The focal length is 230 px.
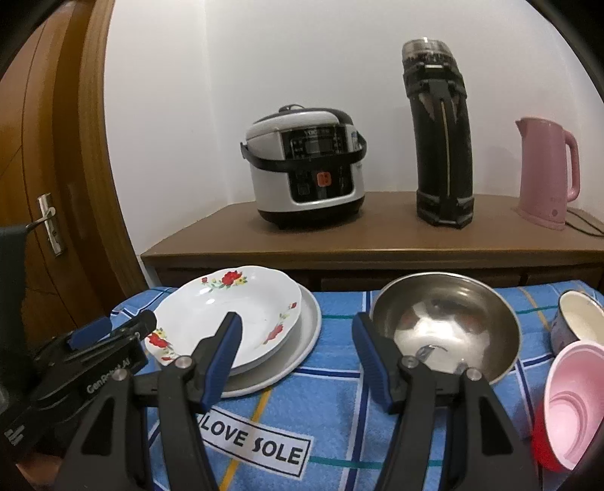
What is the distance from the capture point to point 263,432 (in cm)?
13.8

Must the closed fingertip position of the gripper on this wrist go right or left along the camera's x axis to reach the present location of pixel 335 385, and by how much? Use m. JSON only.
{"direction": "right", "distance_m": 0.032}

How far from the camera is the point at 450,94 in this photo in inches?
8.46

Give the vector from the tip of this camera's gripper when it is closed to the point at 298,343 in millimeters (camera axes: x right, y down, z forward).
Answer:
(3, 46, 86)

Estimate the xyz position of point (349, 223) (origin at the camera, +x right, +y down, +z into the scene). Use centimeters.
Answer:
(9.3, -6.0, 38.7)

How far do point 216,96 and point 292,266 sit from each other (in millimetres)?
662

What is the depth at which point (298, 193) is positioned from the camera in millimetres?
347

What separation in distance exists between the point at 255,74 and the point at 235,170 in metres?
0.329

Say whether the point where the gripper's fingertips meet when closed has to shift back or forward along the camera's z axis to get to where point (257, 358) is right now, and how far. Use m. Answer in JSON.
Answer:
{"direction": "forward", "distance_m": 0.035}

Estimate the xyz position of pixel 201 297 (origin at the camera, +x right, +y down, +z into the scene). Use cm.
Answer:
(-12.2, 5.1, 28.3)

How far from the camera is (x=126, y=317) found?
0.282 meters

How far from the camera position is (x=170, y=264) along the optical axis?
399 millimetres

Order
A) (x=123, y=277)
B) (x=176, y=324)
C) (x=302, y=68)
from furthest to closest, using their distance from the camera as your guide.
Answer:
(x=302, y=68), (x=123, y=277), (x=176, y=324)

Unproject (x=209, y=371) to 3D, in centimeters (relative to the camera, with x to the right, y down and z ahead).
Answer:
(-3.0, 4.0, 7.1)

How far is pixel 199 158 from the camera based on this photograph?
1.935 feet

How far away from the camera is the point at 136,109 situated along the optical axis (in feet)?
1.137

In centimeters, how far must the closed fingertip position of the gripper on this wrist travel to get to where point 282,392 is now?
8.6

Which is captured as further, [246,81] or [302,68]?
[246,81]

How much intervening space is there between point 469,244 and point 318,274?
0.224 metres

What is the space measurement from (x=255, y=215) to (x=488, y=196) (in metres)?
0.667

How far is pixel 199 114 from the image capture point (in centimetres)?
55.7

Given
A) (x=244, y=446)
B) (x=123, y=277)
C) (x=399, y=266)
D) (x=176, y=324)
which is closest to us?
(x=244, y=446)

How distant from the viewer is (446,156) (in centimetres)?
26.0

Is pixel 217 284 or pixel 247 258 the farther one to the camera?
pixel 247 258

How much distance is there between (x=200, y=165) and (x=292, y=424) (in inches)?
26.04

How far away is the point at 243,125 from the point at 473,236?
0.677 meters
